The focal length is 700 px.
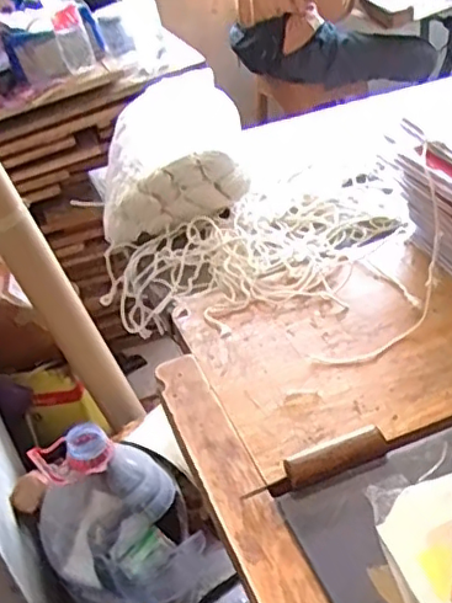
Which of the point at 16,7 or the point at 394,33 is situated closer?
the point at 16,7

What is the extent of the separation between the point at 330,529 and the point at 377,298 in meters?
0.240

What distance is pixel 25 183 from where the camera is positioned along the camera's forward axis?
1560mm

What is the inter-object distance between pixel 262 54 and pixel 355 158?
5.745 feet

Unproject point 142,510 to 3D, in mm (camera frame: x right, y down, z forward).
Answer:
(-133, 332, 1108)

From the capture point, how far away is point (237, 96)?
104.06 inches

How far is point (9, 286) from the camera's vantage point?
1.420 metres

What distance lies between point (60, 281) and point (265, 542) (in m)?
1.105

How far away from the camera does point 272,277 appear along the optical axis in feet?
2.034

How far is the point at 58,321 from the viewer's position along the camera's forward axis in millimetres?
1496

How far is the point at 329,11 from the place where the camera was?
2368mm

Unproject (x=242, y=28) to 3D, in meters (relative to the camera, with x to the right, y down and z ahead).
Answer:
(0.055, -0.905, 2.391)

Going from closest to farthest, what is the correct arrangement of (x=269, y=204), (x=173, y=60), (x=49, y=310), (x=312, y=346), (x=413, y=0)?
(x=312, y=346) < (x=269, y=204) < (x=49, y=310) < (x=173, y=60) < (x=413, y=0)

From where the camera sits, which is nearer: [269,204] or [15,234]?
[269,204]

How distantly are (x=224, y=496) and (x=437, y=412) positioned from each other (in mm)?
158

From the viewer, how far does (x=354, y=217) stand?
2.327 feet

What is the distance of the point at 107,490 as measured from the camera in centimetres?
110.8

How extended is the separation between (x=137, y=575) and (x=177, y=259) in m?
0.673

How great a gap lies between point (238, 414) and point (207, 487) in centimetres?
6.7

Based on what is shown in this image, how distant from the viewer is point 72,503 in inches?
45.88

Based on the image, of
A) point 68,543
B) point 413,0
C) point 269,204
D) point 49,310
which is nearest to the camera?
point 269,204

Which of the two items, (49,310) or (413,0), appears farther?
(413,0)

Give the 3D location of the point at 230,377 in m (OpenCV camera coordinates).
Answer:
(0.004, 0.057, 0.528)
